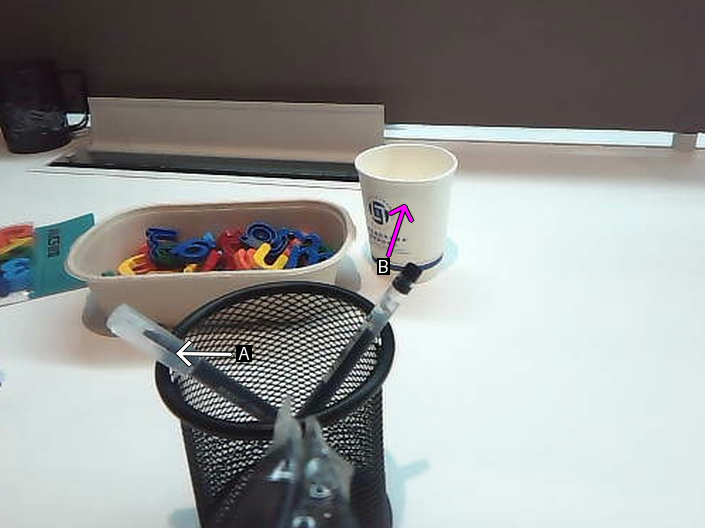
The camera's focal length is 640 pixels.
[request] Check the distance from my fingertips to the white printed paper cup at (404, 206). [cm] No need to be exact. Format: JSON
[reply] {"value_cm": 34}
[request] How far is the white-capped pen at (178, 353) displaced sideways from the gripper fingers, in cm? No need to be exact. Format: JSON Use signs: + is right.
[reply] {"right_cm": -6}
